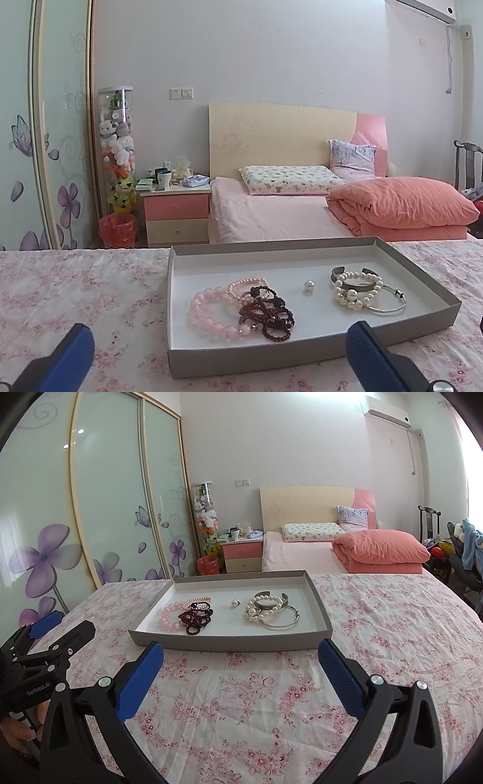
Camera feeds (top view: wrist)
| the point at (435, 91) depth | 2.48 m |
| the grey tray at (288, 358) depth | 0.23 m |
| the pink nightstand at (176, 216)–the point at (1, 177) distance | 1.20 m |
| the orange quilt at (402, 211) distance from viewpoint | 1.21 m |
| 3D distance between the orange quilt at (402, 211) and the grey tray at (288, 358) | 1.18 m |
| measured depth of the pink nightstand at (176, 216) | 2.02 m |
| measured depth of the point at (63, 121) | 1.57 m |
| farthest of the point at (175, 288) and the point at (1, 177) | the point at (1, 177) |
